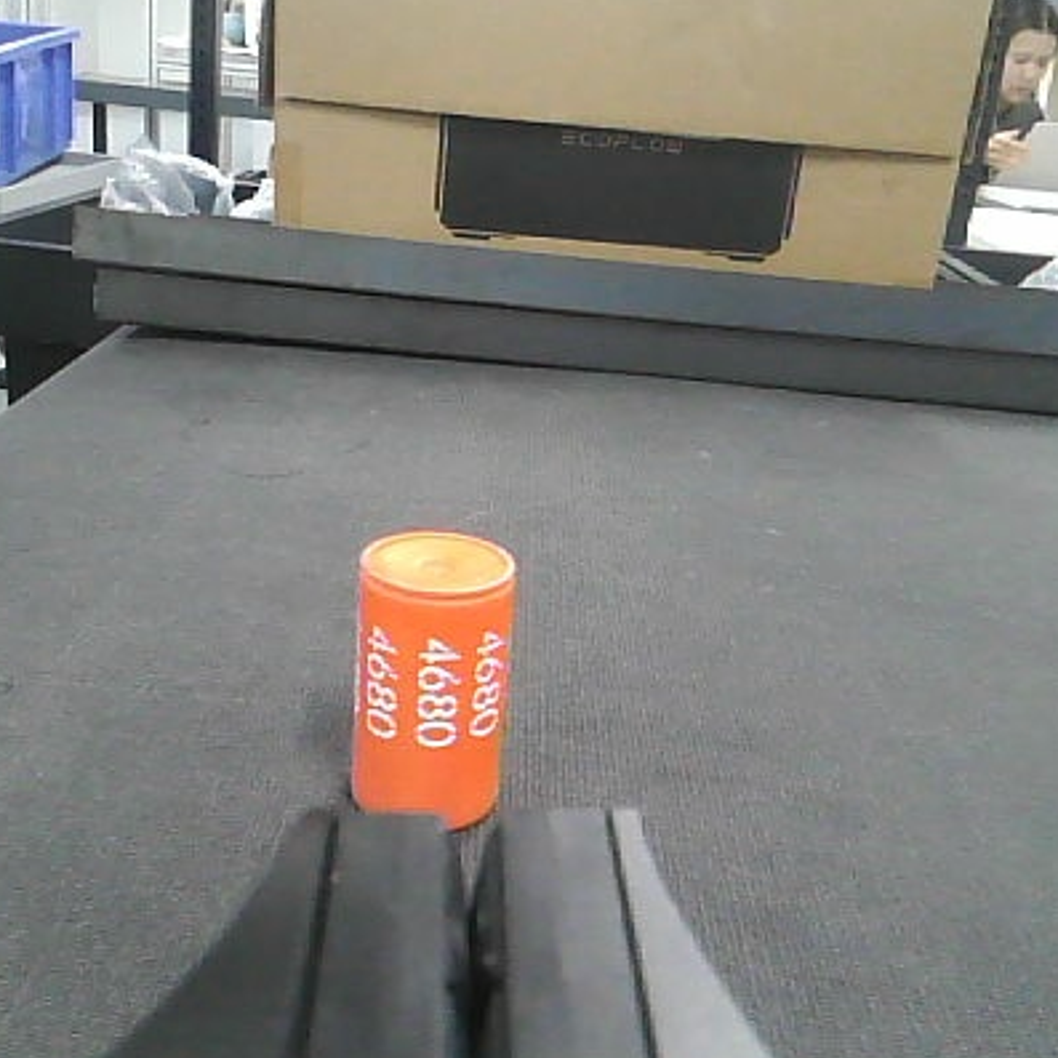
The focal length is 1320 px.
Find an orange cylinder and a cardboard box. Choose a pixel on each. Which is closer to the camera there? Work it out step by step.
Orange cylinder: pixel (430, 675), depth ≈ 37.2 cm
Cardboard box: pixel (638, 102), depth ≈ 87.3 cm
Depths: 37.2 < 87.3
Answer: orange cylinder
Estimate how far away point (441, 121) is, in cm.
88.3
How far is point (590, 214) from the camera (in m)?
0.907
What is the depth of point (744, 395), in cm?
89.1
